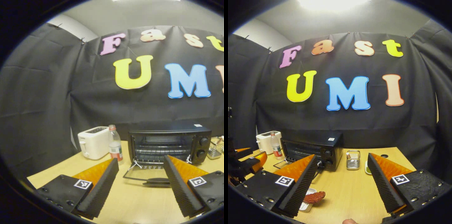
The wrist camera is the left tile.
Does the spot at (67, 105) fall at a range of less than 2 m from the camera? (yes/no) yes
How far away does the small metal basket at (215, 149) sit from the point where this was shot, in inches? approx. 10.2 in
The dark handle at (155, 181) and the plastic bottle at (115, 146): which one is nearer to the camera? the dark handle
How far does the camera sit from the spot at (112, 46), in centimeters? approx. 90.5 cm
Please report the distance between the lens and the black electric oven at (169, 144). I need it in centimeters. approx. 50.7 cm
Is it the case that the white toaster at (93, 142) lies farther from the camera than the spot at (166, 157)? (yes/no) yes
